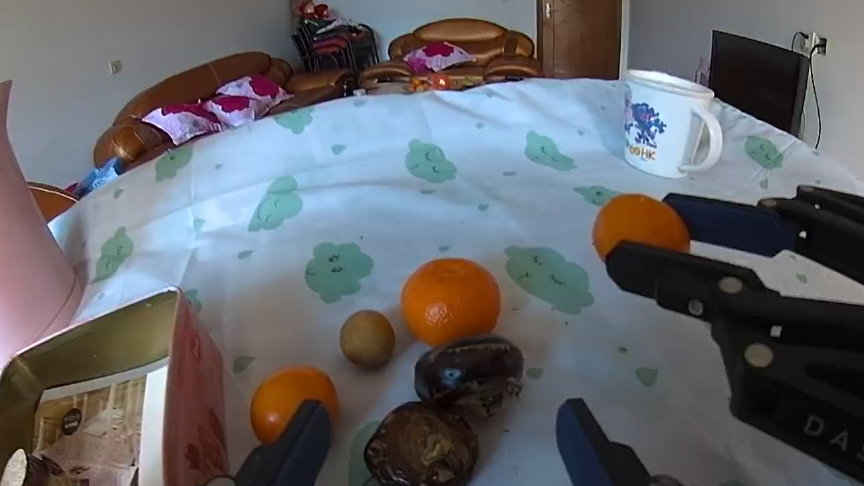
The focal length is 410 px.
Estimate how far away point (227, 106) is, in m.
2.10
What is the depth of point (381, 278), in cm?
24.0
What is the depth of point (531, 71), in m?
2.89
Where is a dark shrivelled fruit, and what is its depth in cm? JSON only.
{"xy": [421, 454], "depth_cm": 13.0}
